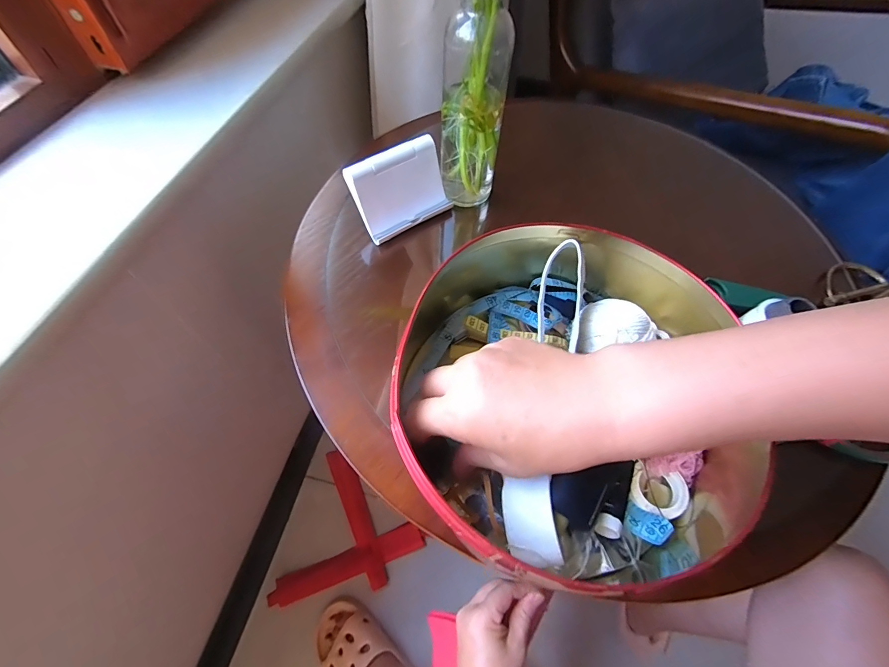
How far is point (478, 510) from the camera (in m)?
0.213
